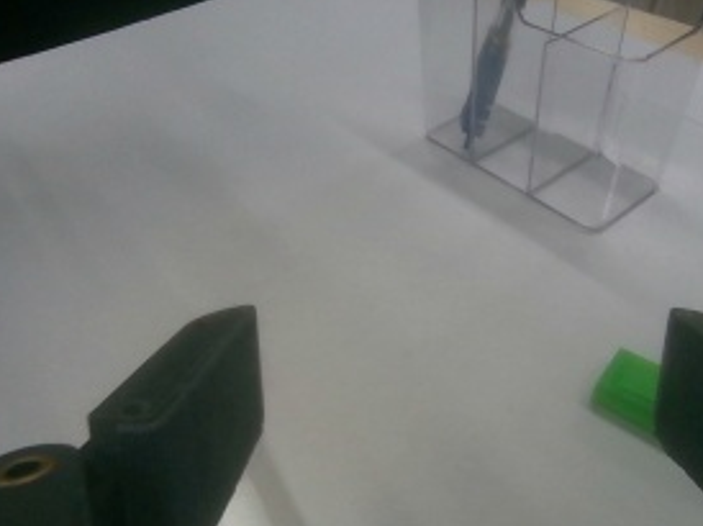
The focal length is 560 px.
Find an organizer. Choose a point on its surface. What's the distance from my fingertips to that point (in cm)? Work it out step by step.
Where the fingertips would meet: at (451, 332), depth ≈ 11.2 cm
Organizer: at (560, 70), depth ≈ 23.2 cm
Forward = object depth - fingertip depth = 23.2 - 11.2 = 12.0 cm
Right of the fingertips ≈ 5.5 cm
Down from the fingertips ≈ -10.2 cm
Total distance = sqrt(forward^2 + right^2 + down^2) = sqrt(12.0^2 + 5.5^2 + (-10.2)^2) = 16.7 cm
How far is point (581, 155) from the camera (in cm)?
24.9
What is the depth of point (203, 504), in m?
0.073
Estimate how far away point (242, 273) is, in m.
0.265
